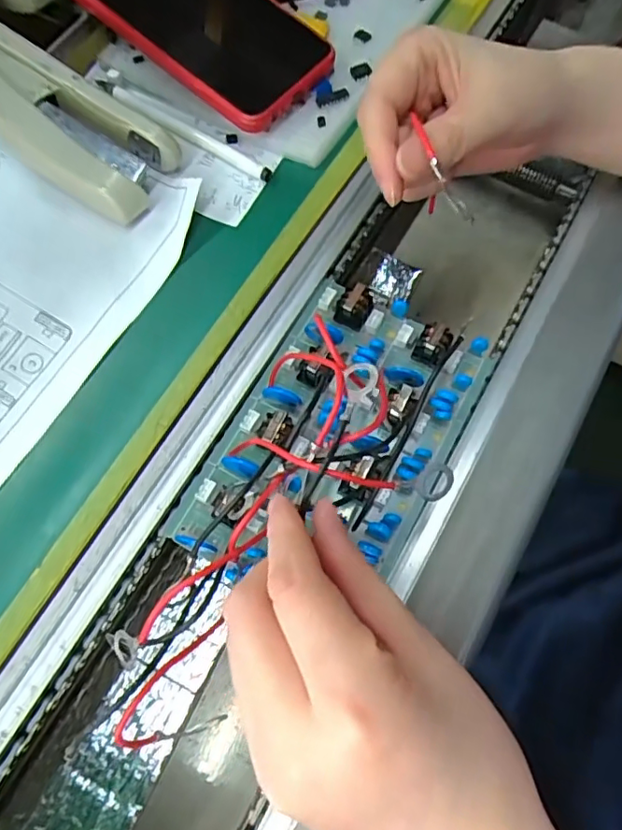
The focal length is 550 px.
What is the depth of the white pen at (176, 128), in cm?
32.3
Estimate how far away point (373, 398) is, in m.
0.255
